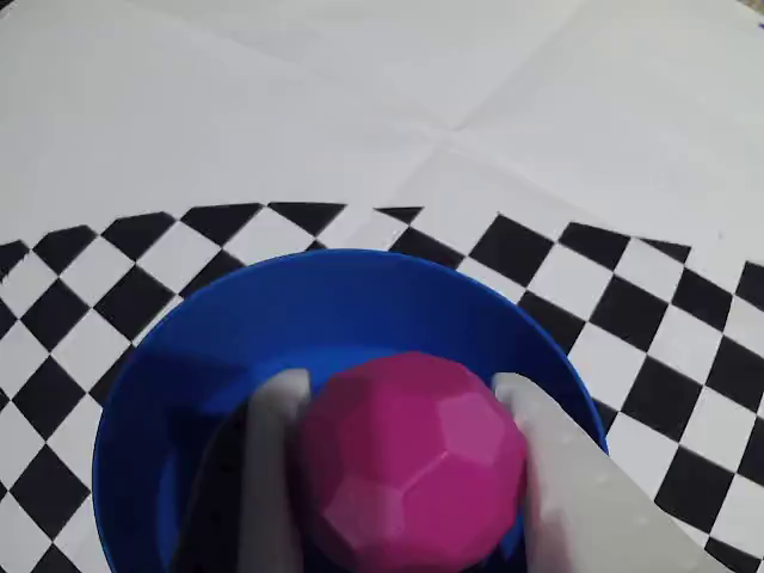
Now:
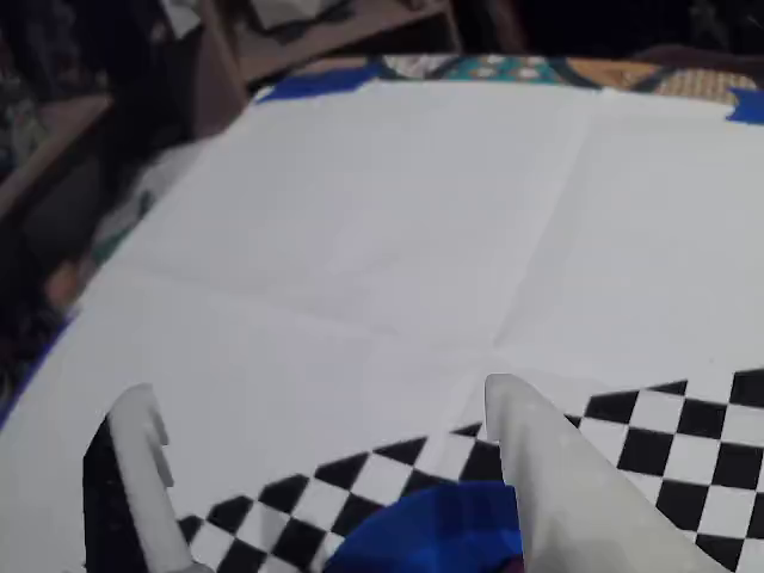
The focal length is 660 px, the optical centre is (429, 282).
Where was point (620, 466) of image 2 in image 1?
[593, 318]
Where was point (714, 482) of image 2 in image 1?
[710, 382]
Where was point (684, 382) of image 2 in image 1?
[687, 248]
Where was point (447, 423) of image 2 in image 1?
[376, 199]
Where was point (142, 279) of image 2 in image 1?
out of view
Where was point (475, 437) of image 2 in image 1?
[408, 223]
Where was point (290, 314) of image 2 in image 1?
[220, 39]
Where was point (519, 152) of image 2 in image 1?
out of view
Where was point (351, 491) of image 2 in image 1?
[224, 247]
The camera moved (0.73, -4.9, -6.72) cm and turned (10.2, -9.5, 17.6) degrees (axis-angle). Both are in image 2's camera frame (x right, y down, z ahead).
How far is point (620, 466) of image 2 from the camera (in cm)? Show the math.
Same point in image 1: (593, 318)
Lens distortion: too large to triangulate
Depth ≈ 23.5 cm
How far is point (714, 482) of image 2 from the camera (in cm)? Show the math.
Same point in image 1: (710, 382)
Lens distortion: too large to triangulate
Depth ≈ 21.7 cm
